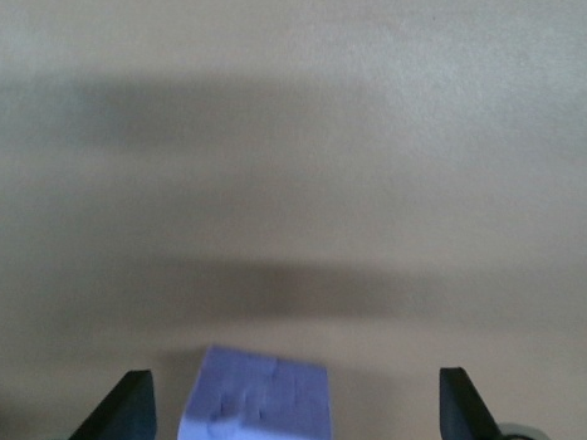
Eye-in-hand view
Say how much deeper the surface at (x=524, y=414) sits than the surface at (x=446, y=50). A rough figure will do. Reply in plain English.
Taking the surface at (x=446, y=50) as the reference, the surface at (x=524, y=414) is farther away by 4 cm.

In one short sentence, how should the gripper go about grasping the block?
Centre the block between the two fingers, then close them gently on its opposite sides.

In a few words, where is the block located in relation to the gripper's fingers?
Between the two fingers.

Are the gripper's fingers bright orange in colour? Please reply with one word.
No.

